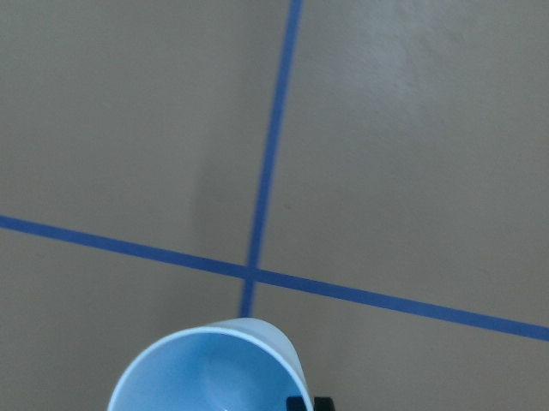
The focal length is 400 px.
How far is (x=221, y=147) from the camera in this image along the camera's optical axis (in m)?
0.310

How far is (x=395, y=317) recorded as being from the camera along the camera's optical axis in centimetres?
29.4

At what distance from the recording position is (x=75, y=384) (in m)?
0.309

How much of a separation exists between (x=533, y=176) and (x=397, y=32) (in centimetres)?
14.9

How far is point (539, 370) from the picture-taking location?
28.5 centimetres

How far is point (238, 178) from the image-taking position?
0.308 metres

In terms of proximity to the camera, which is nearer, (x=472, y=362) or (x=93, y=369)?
(x=472, y=362)

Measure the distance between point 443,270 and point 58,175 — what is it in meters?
0.309

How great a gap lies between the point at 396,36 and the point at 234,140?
149mm

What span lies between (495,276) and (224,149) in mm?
224

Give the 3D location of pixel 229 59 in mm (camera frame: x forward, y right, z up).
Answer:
(313, -36, 115)

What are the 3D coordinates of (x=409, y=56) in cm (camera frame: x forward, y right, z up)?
(30.4, 10.4, 11.4)

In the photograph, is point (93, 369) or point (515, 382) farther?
point (93, 369)

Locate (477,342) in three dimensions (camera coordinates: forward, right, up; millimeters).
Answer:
(289, 148, -102)

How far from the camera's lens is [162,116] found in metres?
0.315

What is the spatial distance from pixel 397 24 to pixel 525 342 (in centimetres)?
25.7

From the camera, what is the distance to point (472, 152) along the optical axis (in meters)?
0.297

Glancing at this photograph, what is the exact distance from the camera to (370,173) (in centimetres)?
30.1

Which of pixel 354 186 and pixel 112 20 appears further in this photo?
pixel 112 20

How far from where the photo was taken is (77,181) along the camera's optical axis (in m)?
0.317

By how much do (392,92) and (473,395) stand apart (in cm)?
23.2
